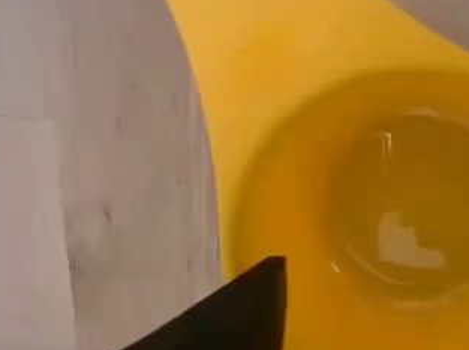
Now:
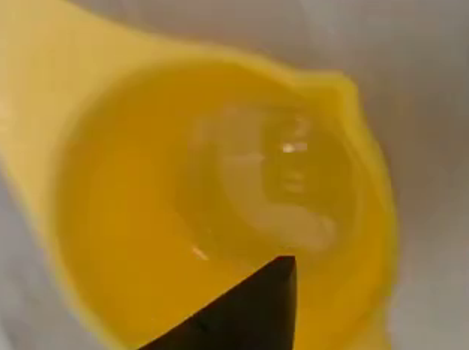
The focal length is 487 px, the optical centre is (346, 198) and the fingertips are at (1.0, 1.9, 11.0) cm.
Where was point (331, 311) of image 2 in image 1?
out of view
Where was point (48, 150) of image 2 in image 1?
[261, 125]
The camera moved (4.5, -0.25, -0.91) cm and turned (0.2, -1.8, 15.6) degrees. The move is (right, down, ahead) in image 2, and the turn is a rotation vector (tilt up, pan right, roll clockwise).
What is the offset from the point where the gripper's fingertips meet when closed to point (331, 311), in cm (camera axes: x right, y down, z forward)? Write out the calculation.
Match in image 1: out of view, so can't triangulate
Depth by eye ~ 13.0 cm
Right of the camera = (x - centre x) * depth / focal length = (331 - 346) * 13.0 / 487 = -0.4 cm
Down from the camera = (y - centre y) * depth / focal length = (311 - 198) * 13.0 / 487 = 3.0 cm
Offset = (right, down, depth) - fingertips = (-0.4, 3.0, 13.0) - (1.0, 1.9, 11.0) = (-1.4, 1.1, 2.0) cm
Between the fingers? no
